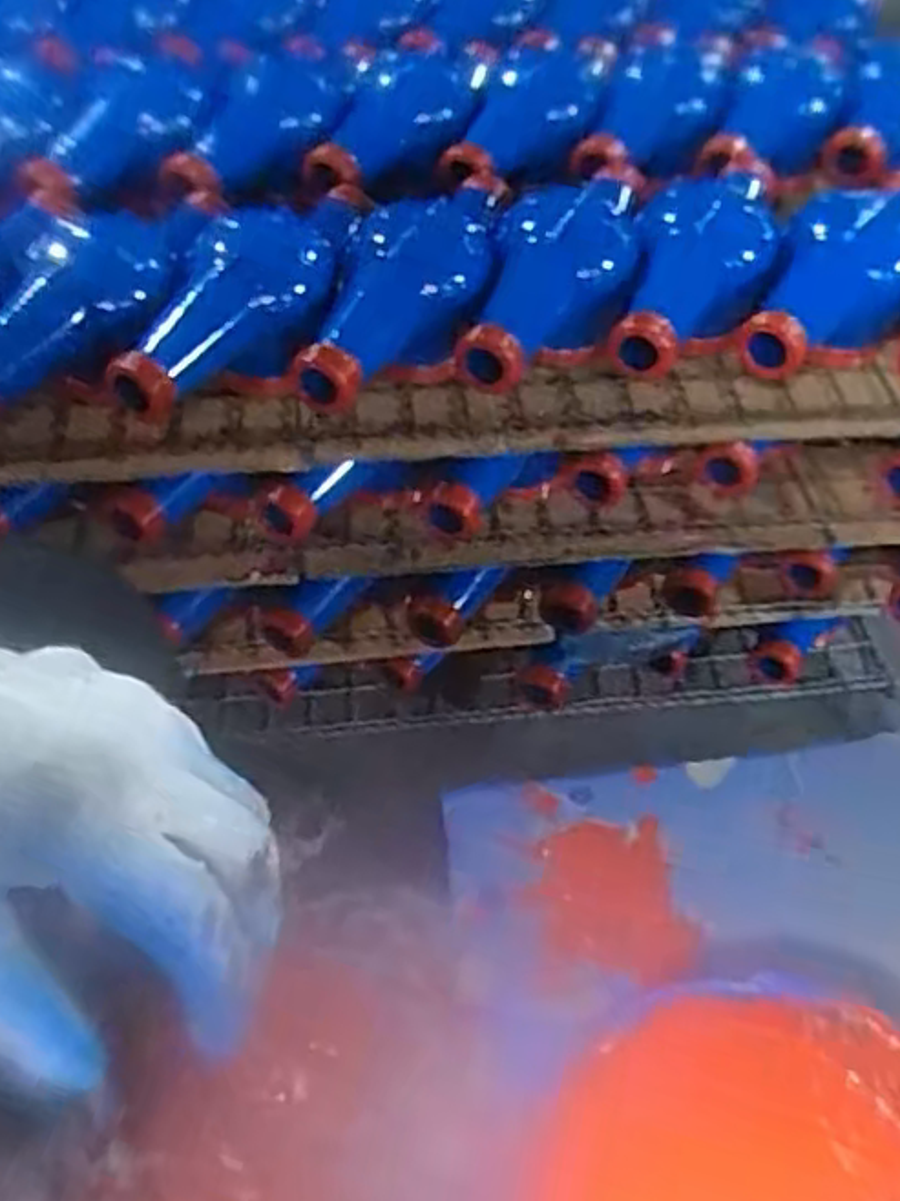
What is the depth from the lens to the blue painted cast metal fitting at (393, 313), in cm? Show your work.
Edges: (489, 207), (305, 400)
True size across the view ≈ 16.6 cm
Size in pixels = √((489 − 305)² + (400 − 207)²) = 267 px
Focal length ≈ 1070 px
Distance from the camera = focal length × true size / size in pixels = 1070 × 16.6 / 267 = 66.5 cm
